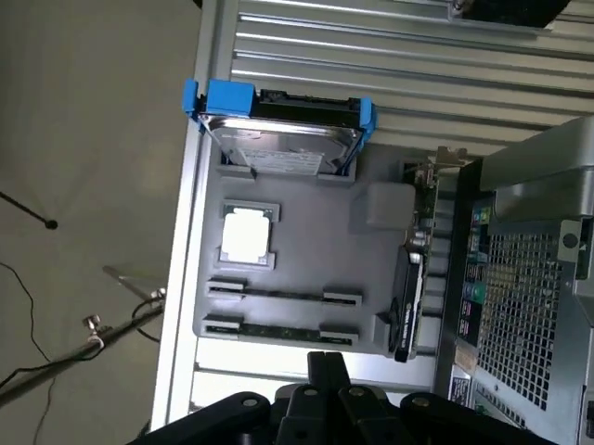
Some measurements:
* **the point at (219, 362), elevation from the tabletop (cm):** 0.0
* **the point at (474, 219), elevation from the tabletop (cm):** 2.5
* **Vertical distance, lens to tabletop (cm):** 36.9
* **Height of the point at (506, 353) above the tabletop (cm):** 9.6
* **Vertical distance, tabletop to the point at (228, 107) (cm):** 16.1
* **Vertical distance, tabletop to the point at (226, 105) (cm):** 16.1
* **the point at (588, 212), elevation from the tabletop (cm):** 16.1
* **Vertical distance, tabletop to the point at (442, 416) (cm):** 27.2
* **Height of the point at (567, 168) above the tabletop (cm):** 15.7
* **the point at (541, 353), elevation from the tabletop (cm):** 13.3
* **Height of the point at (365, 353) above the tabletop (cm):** 0.0
